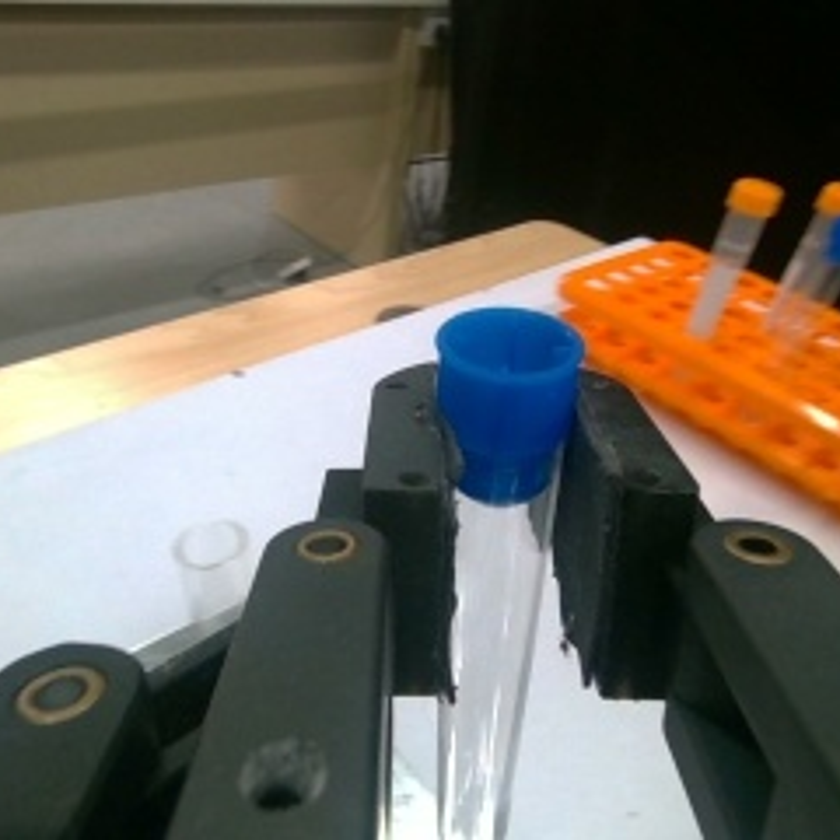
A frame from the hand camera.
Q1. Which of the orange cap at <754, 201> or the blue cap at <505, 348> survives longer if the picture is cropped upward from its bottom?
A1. the orange cap

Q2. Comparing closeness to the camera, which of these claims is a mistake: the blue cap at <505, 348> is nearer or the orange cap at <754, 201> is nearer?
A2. the orange cap is nearer

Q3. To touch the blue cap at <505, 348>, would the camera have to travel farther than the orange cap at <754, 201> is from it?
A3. no

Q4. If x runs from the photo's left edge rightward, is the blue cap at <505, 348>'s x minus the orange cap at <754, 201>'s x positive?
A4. no

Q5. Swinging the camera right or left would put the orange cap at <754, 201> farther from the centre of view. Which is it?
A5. left

